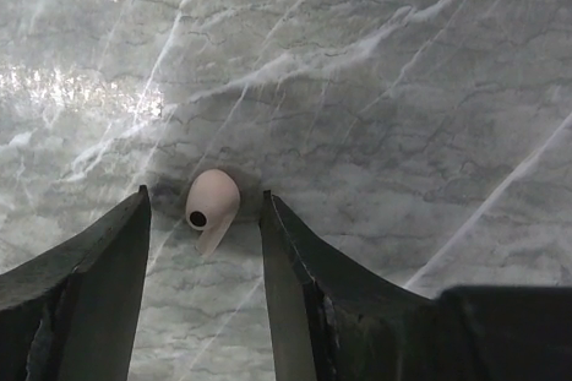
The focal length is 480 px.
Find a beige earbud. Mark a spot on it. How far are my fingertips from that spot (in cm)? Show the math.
Where the fingertips would meet: pixel (203, 204), depth ≈ 14.9 cm
Beige earbud: pixel (213, 199), depth ≈ 14.0 cm
Ahead = object depth - fingertip depth = 14.0 - 14.9 = -0.9 cm
Right of the fingertips ≈ 0.3 cm
Down from the fingertips ≈ -0.3 cm
Distance = sqrt(ahead^2 + right^2 + down^2) = sqrt((-0.9)^2 + 0.3^2 + (-0.3)^2) = 1.0 cm
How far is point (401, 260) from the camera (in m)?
0.154
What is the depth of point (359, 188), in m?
0.146
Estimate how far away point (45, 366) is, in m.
0.066
